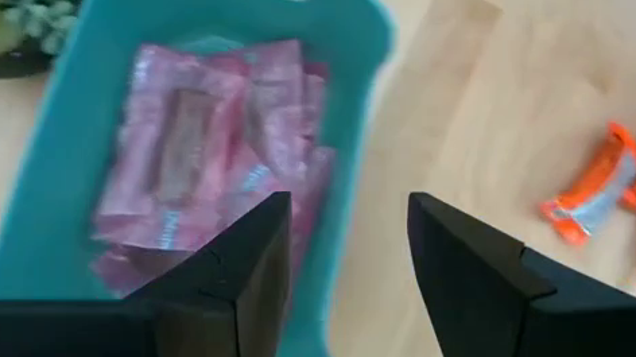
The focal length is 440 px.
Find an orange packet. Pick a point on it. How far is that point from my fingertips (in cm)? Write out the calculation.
Where the fingertips would meet: at (358, 212), depth ~ 11.0 cm
Orange packet: at (578, 208), depth ~ 27.0 cm
Forward = object depth - fingertip depth = 27.0 - 11.0 = 16.0 cm
Right of the fingertips ~ 15.3 cm
Down from the fingertips ~ 2.6 cm
Total distance = sqrt(forward**2 + right**2 + down**2) = sqrt(16.0**2 + 15.3**2 + 2.6**2) = 22.3 cm
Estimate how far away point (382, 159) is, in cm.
28.3
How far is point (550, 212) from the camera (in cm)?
27.5
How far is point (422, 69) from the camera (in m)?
0.299
